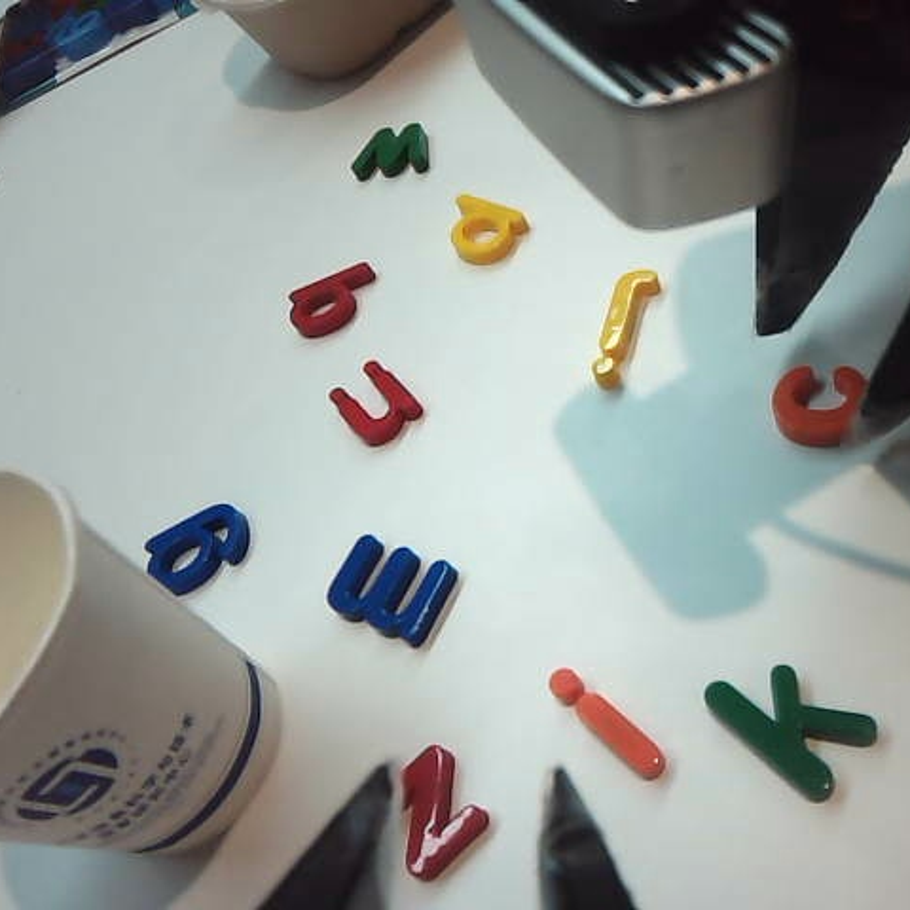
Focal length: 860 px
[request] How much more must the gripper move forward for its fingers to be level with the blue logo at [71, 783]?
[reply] about 49 mm
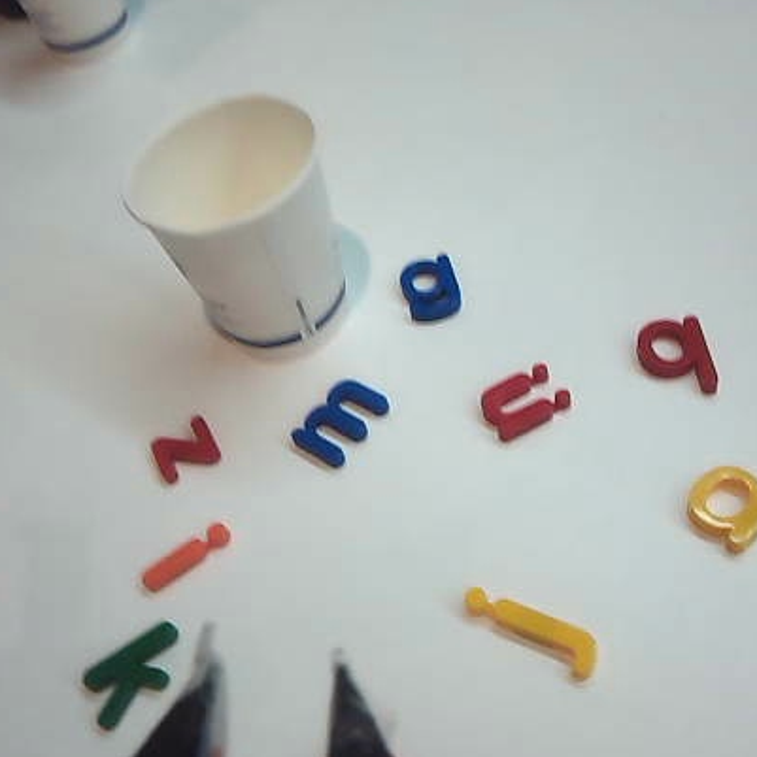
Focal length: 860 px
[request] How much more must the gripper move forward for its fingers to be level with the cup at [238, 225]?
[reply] about 193 mm
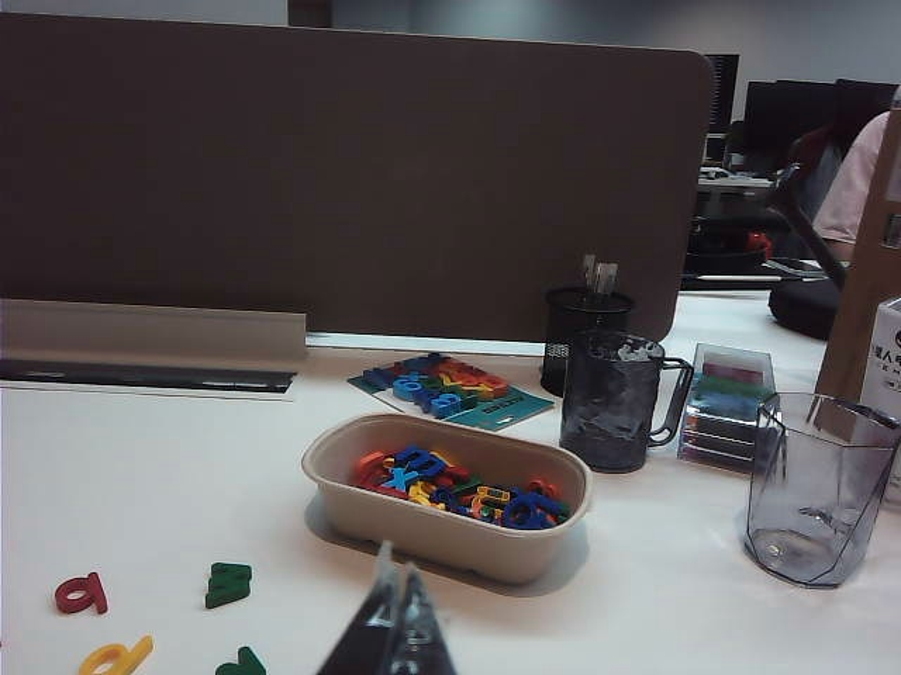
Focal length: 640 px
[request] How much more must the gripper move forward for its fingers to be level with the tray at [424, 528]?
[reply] about 201 mm
